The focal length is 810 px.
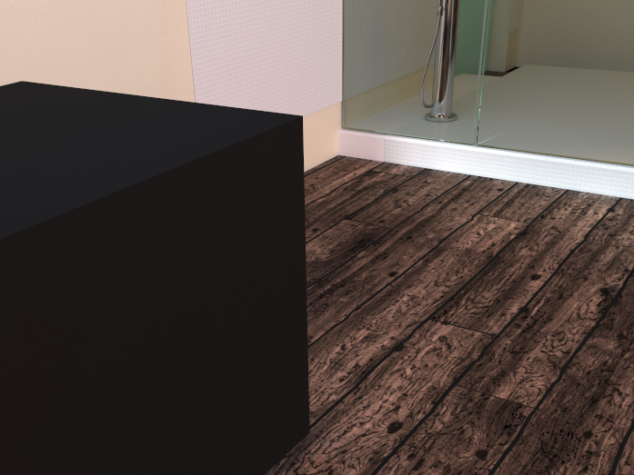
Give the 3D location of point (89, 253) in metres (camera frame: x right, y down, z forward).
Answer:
(-0.33, 0.02, 1.14)

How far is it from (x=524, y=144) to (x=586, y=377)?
1.60 meters

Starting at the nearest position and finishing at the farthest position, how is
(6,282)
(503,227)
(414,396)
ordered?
1. (6,282)
2. (414,396)
3. (503,227)

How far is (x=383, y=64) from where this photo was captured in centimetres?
374

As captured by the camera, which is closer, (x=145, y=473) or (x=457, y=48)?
(x=145, y=473)

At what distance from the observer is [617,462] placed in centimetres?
181

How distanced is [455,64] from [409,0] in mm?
336

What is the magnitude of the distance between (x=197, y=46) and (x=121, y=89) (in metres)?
0.41

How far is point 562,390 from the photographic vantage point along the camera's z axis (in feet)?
6.78

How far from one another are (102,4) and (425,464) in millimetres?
1698

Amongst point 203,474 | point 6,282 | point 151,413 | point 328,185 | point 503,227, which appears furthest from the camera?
point 328,185

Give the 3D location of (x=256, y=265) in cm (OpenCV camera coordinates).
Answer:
(-11, 5, 152)

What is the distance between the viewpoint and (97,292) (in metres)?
1.17

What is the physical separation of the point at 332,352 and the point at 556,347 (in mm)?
617

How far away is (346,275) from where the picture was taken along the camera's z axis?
2.71 meters

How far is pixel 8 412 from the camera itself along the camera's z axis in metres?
1.07

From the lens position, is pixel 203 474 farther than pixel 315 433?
No

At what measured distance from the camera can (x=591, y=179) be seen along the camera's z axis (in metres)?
3.41

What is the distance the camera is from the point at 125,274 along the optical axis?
1211 mm

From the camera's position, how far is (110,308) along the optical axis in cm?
120

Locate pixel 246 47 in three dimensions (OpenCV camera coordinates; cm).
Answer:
(-28, -74, 319)

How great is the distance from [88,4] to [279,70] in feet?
3.56

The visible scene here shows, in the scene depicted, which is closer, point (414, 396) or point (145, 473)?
point (145, 473)
